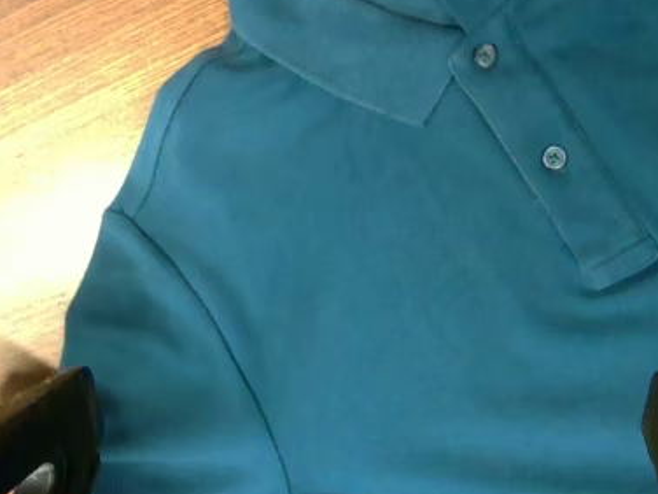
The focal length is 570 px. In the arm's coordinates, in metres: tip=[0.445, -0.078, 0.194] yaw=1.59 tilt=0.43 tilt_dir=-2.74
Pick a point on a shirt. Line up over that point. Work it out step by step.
Shirt: at (447, 228)
Where the gripper would land: (452, 245)
Error right in the image ≈ -0.003 m
Error up in the image ≈ 0.009 m
Image right, in the arm's axes = (cos(yaw), sin(yaw)) = (cos(1.59), sin(1.59)) = (-0.019, 1.000)
Image up, in the arm's axes = (-sin(yaw), cos(yaw)) = (-1.000, -0.019)
Move = error right * image right + error up * image up = -0.003 * (-0.019, 1.000) + 0.009 * (-1.000, -0.019) = (-0.009, -0.003) m
Goal = tip + move = (0.445, -0.078) + (-0.009, -0.003) = (0.436, -0.081) m
Distance to move = sqrt((-0.009)^2 + (-0.003)^2) = 0.009 m
Already lined up (within 0.02 m)? 0.009 < 0.02, so yes
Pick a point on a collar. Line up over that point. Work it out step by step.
Collar: at (368, 51)
Where the gripper would land: (452, 245)
Error right in the image ≈ -0.044 m
Error up in the image ≈ 0.101 m
Image right, in the arm's axes = (cos(yaw), sin(yaw)) = (cos(1.59), sin(1.59)) = (-0.019, 1.000)
Image up, in the arm's axes = (-sin(yaw), cos(yaw)) = (-1.000, -0.019)
Move = error right * image right + error up * image up = -0.044 * (-0.019, 1.000) + 0.101 * (-1.000, -0.019) = (-0.100, -0.046) m
Goal = tip + move = (0.445, -0.078) + (-0.100, -0.046) = (0.345, -0.124) m
Distance to move = sqrt((-0.100)^2 + (-0.046)^2) = 0.110 m
Already lined up (within 0.02 m)? 0.110 >= 0.02, so no
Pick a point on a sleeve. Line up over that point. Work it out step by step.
Sleeve: at (189, 452)
Where the gripper would land: (452, 245)
Error right in the image ≈ -0.150 m
Error up in the image ≈ -0.126 m
Image right, in the arm's axes = (cos(yaw), sin(yaw)) = (cos(1.59), sin(1.59)) = (-0.019, 1.000)
Image up, in the arm's axes = (-sin(yaw), cos(yaw)) = (-1.000, -0.019)
Move = error right * image right + error up * image up = -0.150 * (-0.019, 1.000) + (-0.126) * (-1.000, -0.019) = (0.129, -0.148) m
Goal = tip + move = (0.445, -0.078) + (0.129, -0.148) = (0.574, -0.226) m
Distance to move = sqrt(0.129^2 + (-0.148)^2) = 0.196 m
Already lined up (within 0.02 m)? 0.196 >= 0.02, so no
